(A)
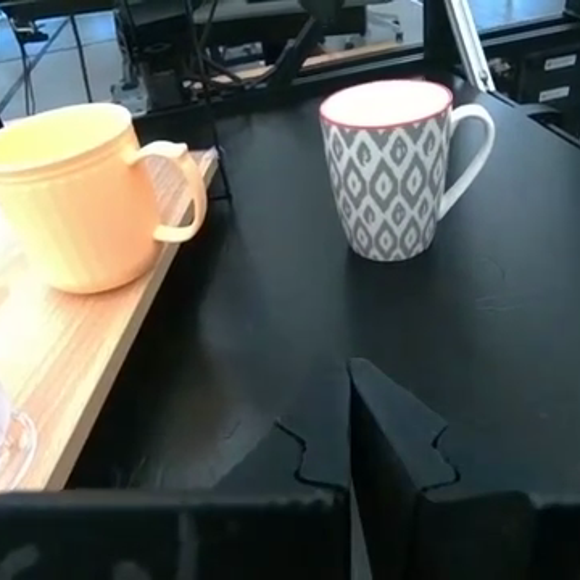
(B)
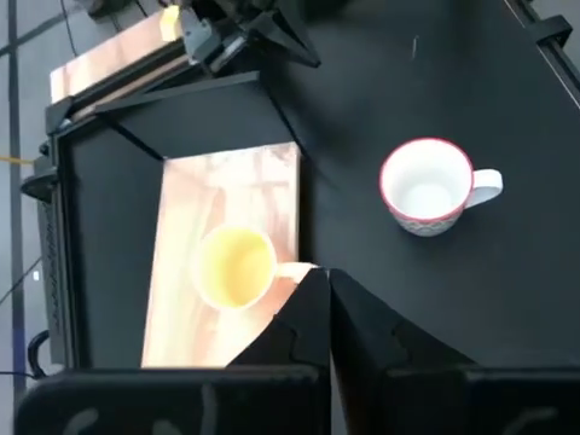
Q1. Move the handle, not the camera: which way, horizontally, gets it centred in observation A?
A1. left

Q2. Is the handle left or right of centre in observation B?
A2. right

